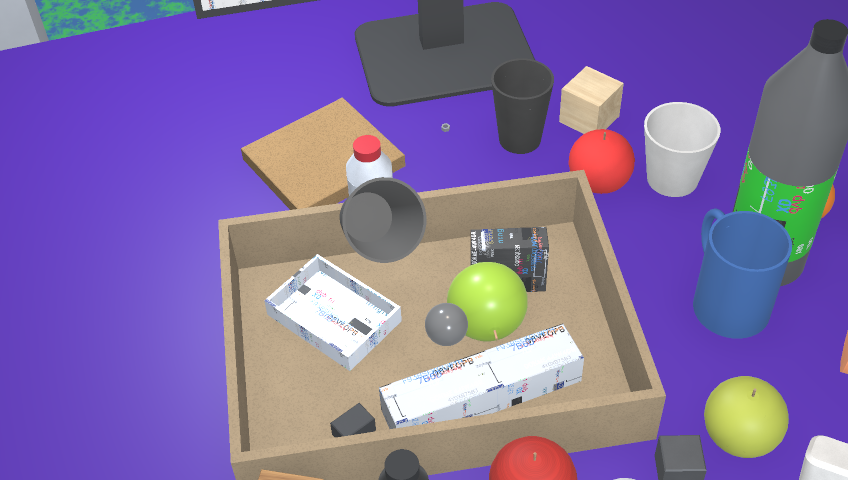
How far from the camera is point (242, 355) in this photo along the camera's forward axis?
1.153m

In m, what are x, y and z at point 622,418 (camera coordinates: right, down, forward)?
(0.186, 0.167, 1.053)

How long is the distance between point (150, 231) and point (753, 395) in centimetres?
68.7

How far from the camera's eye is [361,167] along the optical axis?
1.226 m

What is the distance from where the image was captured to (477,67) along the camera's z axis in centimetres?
145.5

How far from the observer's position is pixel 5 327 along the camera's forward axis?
3.965ft

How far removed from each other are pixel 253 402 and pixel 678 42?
75.4cm

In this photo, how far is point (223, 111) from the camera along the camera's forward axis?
1429 millimetres

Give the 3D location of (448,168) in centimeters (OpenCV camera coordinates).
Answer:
(2.9, -8.6, 134.8)

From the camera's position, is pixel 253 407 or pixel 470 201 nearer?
pixel 253 407

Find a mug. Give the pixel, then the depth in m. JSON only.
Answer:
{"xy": [735, 288], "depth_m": 1.112}

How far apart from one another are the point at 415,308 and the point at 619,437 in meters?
0.261

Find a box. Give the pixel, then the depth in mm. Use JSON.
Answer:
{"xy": [515, 252], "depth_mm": 1164}

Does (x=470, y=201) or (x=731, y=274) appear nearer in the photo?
(x=731, y=274)

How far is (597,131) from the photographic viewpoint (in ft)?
4.218

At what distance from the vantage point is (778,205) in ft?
3.678

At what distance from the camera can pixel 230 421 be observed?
1.032m

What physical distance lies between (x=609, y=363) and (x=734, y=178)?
0.316 metres

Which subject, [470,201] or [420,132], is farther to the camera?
[420,132]
